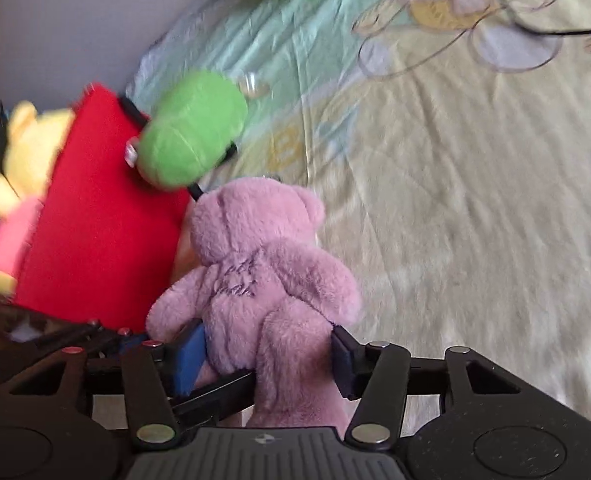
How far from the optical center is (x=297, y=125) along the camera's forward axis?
26.7 centimetres

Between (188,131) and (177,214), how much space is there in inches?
3.79

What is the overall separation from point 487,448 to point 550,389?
9.9 centimetres

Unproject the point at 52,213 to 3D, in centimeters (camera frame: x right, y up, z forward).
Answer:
(-16.6, 1.8, 21.3)

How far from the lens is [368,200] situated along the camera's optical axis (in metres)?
0.206

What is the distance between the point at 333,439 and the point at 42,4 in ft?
2.844

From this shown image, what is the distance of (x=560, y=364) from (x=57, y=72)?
1.030 m

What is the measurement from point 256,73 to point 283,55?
0.034m

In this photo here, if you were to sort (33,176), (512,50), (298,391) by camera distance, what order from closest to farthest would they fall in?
(298,391), (512,50), (33,176)

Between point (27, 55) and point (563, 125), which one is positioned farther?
point (27, 55)

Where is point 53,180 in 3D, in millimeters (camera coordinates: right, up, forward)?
(-168, 42, 216)

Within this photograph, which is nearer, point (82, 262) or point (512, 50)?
point (512, 50)

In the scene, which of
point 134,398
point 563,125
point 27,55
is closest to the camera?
point 134,398

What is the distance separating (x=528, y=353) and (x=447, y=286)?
0.168 feet

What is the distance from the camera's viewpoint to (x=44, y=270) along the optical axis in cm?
20.5

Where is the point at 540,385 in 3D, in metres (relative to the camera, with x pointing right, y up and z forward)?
(0.102, -0.059, 0.118)

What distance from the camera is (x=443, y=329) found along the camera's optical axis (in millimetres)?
155

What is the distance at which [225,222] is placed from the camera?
0.162m

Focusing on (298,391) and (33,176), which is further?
(33,176)

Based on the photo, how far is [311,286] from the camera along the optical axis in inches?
5.35

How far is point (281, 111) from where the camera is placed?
0.285m

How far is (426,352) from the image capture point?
156 millimetres

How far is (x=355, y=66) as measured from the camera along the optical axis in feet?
0.827
